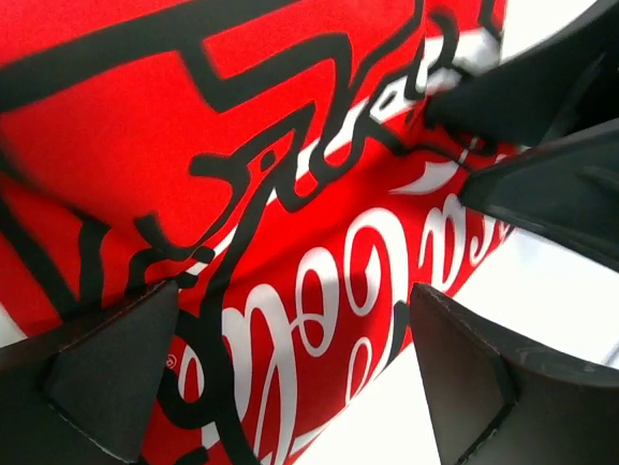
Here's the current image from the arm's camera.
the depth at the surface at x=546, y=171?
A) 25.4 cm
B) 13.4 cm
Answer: B
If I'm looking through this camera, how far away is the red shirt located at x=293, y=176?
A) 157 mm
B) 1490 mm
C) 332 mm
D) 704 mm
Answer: A
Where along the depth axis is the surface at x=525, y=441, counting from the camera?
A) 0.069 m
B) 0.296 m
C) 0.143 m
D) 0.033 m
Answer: A
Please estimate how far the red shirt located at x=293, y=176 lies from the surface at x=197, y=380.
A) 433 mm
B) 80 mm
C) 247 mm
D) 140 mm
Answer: B
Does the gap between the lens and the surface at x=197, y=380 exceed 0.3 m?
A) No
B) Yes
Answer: A
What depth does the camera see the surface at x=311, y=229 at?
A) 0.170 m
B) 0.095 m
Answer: A
